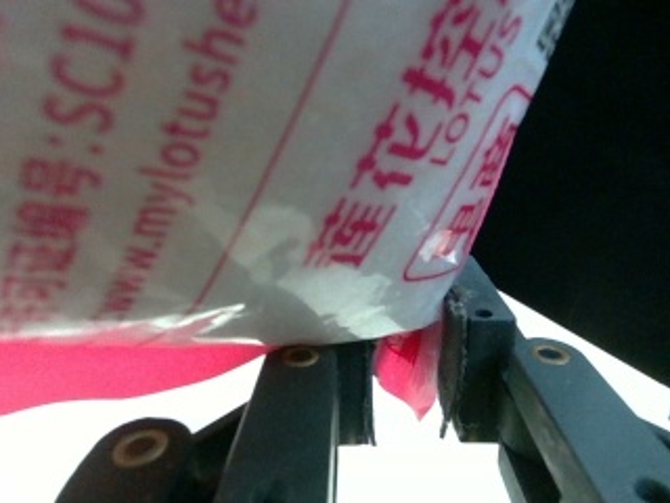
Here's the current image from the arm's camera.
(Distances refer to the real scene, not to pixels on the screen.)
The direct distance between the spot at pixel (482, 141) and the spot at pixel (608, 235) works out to 10 in.
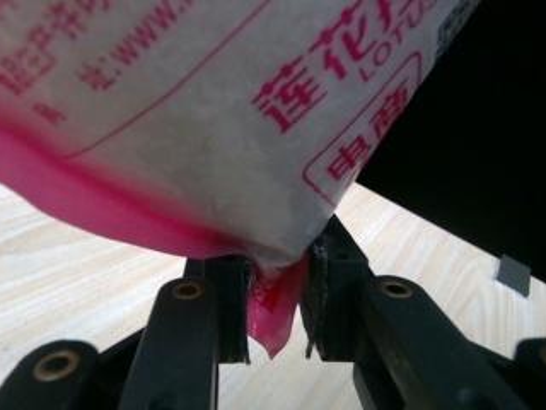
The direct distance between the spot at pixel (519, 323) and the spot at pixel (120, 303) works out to 9 in.
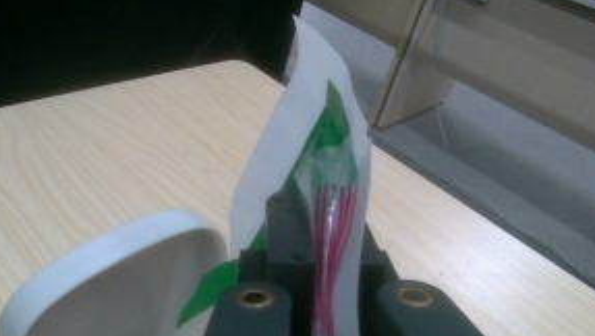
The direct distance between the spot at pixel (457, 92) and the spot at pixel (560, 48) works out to 39 in.
